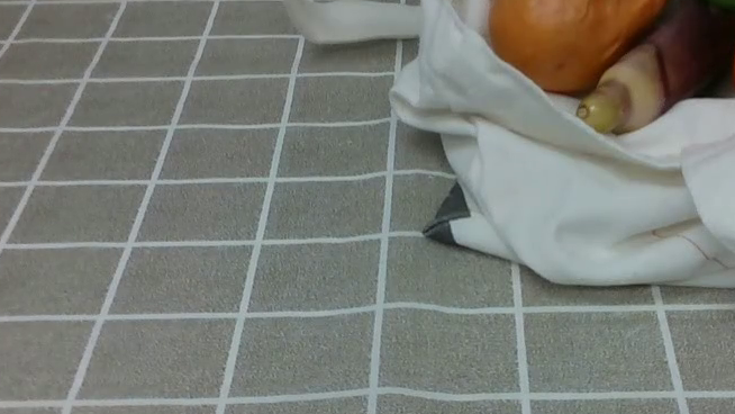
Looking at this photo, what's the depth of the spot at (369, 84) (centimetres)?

about 46.3 centimetres

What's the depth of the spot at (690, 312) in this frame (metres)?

about 0.337 metres

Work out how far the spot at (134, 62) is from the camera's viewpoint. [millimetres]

about 491 millimetres

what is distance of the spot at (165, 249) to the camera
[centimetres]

about 38.0 centimetres

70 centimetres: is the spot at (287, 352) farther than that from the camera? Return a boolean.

false

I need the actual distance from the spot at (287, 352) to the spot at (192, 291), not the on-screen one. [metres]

about 0.047 metres

